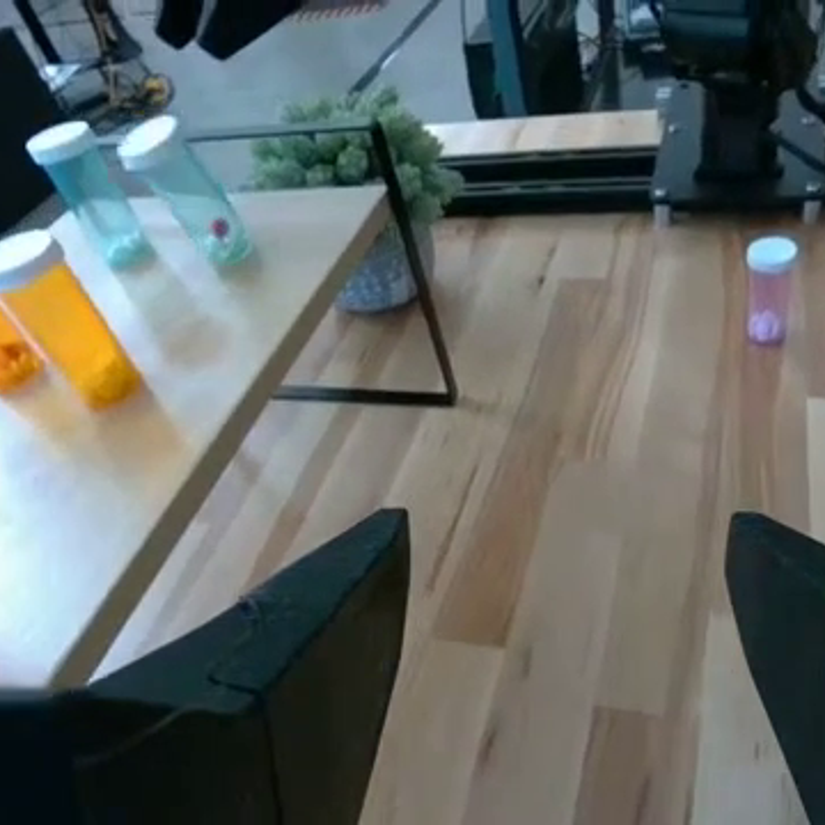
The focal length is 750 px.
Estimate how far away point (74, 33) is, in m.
4.192
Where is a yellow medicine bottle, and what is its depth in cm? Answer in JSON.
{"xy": [19, 266], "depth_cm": 23.6}
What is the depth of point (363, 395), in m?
0.482
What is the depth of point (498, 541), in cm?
38.1
